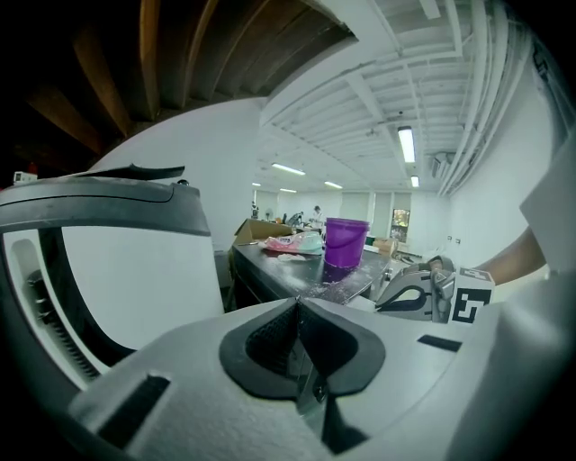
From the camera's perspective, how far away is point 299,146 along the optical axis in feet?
8.72

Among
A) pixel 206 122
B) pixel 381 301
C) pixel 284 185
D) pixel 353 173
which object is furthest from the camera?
pixel 284 185

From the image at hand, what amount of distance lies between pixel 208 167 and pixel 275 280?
1.37m

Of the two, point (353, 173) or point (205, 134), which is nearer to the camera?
point (205, 134)

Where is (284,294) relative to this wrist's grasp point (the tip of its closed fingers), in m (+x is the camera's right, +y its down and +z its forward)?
(-0.026, 0.096, 0.188)

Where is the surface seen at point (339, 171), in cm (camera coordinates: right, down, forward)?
(157.4, -196.8, 420.4)

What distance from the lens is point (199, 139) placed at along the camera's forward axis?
3.345 feet

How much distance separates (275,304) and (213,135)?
5.380 feet

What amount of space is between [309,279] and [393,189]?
6.08m

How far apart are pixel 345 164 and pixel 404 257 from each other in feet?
12.26

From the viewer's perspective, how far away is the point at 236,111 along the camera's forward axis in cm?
118.4

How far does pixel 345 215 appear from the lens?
18.027 feet

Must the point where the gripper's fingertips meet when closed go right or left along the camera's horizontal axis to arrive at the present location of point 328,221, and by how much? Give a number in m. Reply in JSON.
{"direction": "right", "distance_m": 0.119}

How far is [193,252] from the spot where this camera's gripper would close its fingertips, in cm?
20.9

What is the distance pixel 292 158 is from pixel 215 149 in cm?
289.9

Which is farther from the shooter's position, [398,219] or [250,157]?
[398,219]

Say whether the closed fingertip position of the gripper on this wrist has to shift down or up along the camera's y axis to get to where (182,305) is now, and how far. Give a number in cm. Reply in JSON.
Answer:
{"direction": "down", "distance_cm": 7.8}

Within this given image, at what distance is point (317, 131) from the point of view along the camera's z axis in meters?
2.27

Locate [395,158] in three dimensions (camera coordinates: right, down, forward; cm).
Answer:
(239.3, -166.6, 250.8)

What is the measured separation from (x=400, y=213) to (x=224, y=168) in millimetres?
5893

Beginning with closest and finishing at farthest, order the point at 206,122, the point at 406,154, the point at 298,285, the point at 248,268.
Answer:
the point at 298,285 → the point at 248,268 → the point at 206,122 → the point at 406,154

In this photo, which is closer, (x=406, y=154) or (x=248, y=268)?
(x=248, y=268)

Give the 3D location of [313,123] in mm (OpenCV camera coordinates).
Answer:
(372, -1880, 2026)

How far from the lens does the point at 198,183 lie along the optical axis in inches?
44.42

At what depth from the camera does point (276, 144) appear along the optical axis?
2885 millimetres

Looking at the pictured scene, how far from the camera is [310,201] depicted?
17.758 feet

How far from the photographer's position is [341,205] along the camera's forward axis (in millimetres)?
5508
